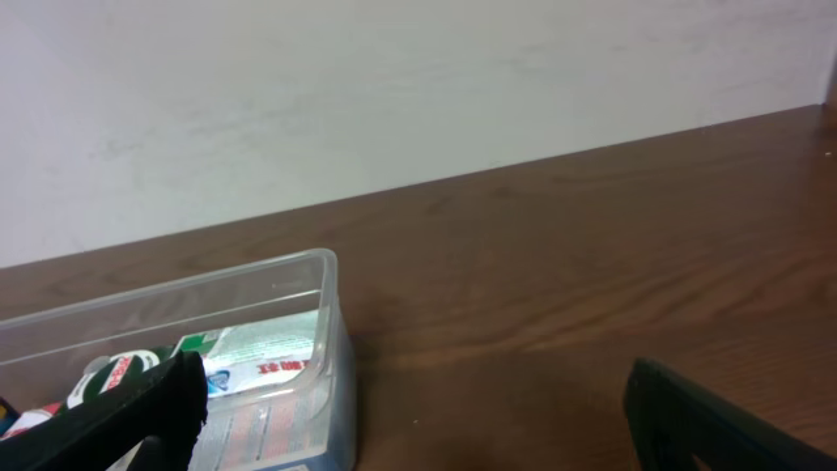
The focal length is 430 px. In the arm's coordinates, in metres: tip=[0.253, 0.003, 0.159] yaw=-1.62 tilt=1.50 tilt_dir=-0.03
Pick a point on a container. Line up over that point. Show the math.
Container: pixel (280, 427)
Going straight down, the gripper lands: below the picture
Gap right in the picture ≈ -0.109 m
Gap up in the picture ≈ 0.092 m
Picture right, in the arm's axes = (cos(yaw), sin(yaw)) = (cos(-1.62), sin(-1.62)) = (-0.049, -0.999)
Picture up, in the arm's axes = (-sin(yaw), cos(yaw)) = (0.999, -0.049)
Move = gap right × picture right + gap up × picture up = -0.109 × (-0.049, -0.999) + 0.092 × (0.999, -0.049) = (0.097, 0.104) m
Target = tip + move = (0.253, 0.003) + (0.097, 0.104) = (0.350, 0.107) m
Distance to move = √(0.097² + 0.104²) = 0.142 m
Lined up before the move (within 0.02 m)? 0.142 ≥ 0.02, so no
